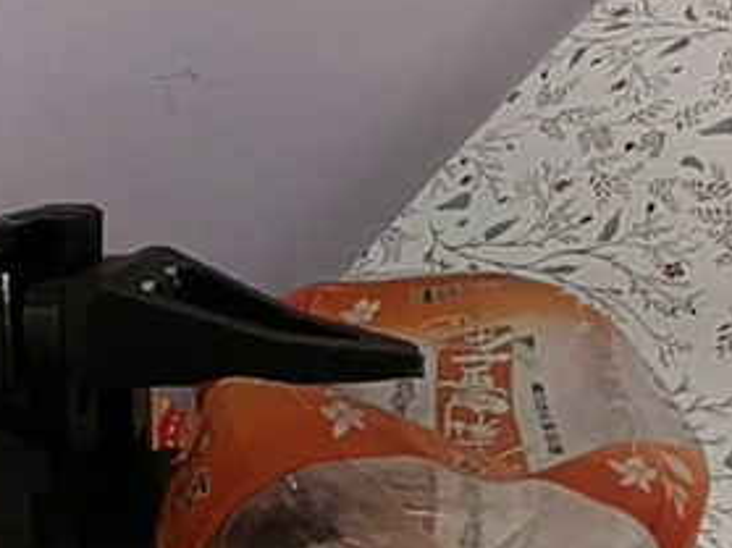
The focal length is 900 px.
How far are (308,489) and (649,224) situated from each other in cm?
51.0

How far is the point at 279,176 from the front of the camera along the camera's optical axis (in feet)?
2.496

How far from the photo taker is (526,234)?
67.0 cm

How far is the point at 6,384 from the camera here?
180 mm

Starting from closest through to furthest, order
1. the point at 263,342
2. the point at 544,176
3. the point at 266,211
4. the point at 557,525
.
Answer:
the point at 557,525 < the point at 263,342 < the point at 544,176 < the point at 266,211

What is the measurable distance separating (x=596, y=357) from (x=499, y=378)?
2.5 centimetres

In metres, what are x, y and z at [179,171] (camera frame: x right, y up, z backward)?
(-0.150, 0.083, -0.711)

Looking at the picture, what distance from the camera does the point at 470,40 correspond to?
2.693 feet

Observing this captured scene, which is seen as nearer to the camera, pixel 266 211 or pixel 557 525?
pixel 557 525

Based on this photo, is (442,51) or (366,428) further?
(442,51)

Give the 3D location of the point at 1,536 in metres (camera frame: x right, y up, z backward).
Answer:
(-0.051, -0.035, -0.113)

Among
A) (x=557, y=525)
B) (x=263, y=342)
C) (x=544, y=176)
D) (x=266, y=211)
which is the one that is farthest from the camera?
(x=266, y=211)

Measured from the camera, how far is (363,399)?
178mm

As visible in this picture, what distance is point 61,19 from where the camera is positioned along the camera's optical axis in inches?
24.47

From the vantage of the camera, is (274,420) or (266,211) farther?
(266,211)

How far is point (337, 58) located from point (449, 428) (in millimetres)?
631

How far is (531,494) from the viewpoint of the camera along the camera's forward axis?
0.147 m

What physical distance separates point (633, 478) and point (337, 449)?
5.3 centimetres

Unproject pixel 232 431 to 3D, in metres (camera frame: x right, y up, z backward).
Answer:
(-0.024, -0.028, -0.159)

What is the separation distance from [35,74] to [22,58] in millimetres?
16

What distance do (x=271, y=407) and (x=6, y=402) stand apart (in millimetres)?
62

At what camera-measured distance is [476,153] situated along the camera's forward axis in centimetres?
76.4

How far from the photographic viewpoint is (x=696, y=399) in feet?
1.645
